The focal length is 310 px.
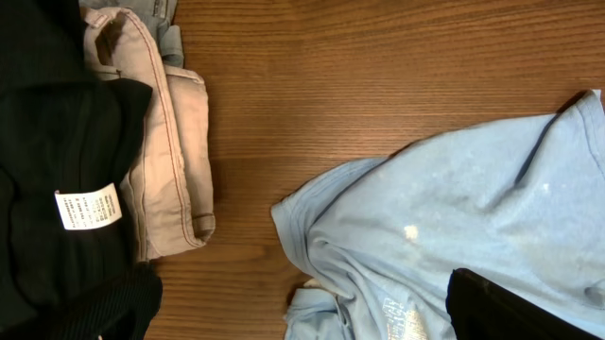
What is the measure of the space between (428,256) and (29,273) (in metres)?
0.318

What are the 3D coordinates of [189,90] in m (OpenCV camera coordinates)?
(-0.095, -0.068, 0.256)

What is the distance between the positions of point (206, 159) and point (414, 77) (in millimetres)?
214

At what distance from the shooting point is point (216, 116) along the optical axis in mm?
311

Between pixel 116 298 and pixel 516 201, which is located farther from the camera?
pixel 516 201

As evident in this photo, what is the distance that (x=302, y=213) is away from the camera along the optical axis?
0.302 metres

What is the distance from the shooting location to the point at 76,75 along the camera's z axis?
0.169 metres

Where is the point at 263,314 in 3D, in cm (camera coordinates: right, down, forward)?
(-3.9, 14.0, 30.0)

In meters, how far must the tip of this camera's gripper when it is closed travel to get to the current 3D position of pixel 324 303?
0.224

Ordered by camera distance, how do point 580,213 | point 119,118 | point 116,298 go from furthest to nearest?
1. point 580,213
2. point 119,118
3. point 116,298

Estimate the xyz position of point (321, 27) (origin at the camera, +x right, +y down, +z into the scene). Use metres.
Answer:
(0.019, -0.145, 0.310)

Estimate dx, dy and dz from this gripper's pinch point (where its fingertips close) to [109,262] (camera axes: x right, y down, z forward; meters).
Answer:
(-0.131, 0.028, 0.112)

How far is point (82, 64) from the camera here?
173 millimetres

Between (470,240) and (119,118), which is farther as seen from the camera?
(470,240)

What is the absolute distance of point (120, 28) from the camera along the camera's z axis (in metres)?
0.225

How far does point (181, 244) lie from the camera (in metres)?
0.248

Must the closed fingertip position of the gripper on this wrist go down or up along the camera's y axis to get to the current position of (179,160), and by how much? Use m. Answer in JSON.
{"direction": "up", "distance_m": 0.042}

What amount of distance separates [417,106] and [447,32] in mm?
81

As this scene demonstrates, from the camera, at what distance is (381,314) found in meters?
0.294

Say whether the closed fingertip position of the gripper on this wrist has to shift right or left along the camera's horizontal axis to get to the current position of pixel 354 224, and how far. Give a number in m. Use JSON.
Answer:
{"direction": "right", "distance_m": 0.052}

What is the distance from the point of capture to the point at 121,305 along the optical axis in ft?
0.250

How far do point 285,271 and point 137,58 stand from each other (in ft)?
0.737

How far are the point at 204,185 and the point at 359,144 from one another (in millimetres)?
151

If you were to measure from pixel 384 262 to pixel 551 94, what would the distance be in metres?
0.231

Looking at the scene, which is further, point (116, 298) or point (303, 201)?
point (303, 201)

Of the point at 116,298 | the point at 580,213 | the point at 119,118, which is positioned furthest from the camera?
the point at 580,213

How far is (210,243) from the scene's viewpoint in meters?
0.305
